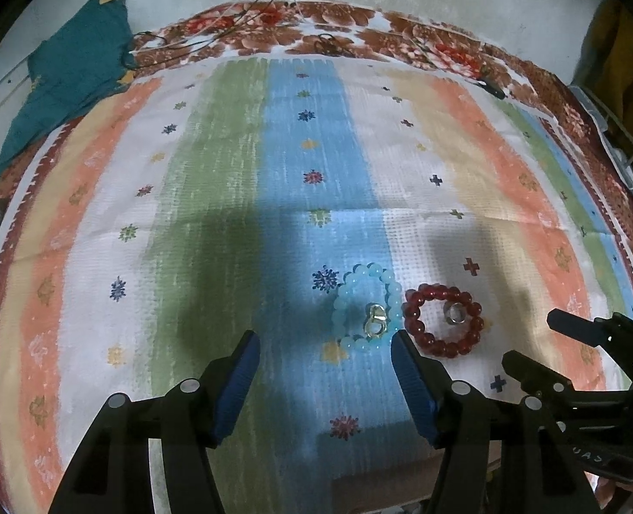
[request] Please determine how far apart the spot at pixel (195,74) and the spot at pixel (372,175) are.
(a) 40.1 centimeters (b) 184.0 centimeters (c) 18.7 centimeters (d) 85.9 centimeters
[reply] (a) 40.1 centimeters
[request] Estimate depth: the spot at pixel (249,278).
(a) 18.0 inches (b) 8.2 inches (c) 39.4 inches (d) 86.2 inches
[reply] (b) 8.2 inches
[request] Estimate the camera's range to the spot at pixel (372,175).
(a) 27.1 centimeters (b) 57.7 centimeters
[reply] (a) 27.1 centimeters
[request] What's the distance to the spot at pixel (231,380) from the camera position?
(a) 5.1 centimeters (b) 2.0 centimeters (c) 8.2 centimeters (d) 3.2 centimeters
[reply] (c) 8.2 centimeters
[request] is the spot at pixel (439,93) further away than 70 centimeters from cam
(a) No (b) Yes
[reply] (a) No
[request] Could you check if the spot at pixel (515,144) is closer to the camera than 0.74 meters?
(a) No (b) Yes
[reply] (b) Yes
